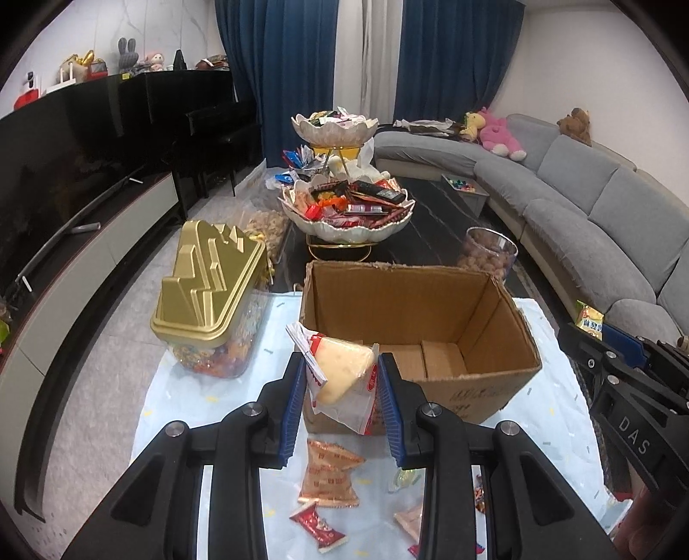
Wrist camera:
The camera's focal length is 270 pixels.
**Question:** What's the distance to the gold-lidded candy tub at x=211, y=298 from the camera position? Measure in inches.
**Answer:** Close to 11.2 in.

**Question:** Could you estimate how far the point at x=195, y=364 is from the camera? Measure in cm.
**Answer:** The point at x=195, y=364 sits about 32.0 cm away.

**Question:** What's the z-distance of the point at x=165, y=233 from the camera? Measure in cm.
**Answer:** About 138.3 cm from the camera.

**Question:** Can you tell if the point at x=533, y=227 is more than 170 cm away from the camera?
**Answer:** no

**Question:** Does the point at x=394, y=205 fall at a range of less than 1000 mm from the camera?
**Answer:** yes

